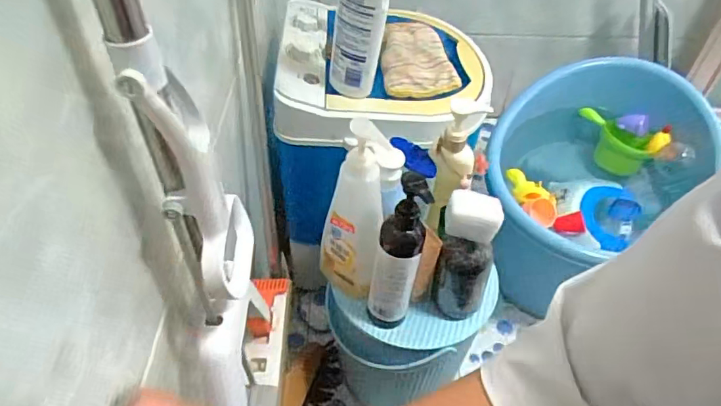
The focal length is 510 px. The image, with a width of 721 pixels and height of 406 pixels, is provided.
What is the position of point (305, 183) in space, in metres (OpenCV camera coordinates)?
(-0.094, -0.033, 0.885)

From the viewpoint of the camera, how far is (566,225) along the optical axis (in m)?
0.922

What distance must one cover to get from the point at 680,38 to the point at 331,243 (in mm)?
1206

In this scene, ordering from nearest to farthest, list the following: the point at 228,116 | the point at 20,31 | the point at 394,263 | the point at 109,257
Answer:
1. the point at 20,31
2. the point at 109,257
3. the point at 394,263
4. the point at 228,116

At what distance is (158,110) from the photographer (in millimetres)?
296

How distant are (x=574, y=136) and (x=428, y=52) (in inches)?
21.23

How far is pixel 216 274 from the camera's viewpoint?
1.229 feet

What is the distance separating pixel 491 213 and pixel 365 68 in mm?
278

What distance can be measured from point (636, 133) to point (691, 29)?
0.483 metres

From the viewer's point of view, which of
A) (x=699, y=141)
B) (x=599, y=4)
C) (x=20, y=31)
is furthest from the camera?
(x=599, y=4)

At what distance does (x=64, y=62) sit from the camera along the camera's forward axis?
10.73 inches

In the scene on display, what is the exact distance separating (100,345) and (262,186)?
18.87 inches

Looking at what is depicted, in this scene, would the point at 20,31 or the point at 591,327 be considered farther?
the point at 591,327

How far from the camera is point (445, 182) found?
28.45 inches

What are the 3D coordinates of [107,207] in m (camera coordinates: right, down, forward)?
(-0.160, 0.003, 0.324)

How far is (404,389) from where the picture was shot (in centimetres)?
96.1

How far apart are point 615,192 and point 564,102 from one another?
9.91 inches

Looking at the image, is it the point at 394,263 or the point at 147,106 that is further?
the point at 394,263

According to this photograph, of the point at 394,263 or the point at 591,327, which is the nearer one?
the point at 591,327

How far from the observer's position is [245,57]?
0.674 metres

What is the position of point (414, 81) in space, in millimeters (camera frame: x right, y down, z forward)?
(82, -186, 786)

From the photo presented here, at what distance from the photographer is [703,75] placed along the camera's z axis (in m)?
1.364

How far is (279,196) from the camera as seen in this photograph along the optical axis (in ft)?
2.974
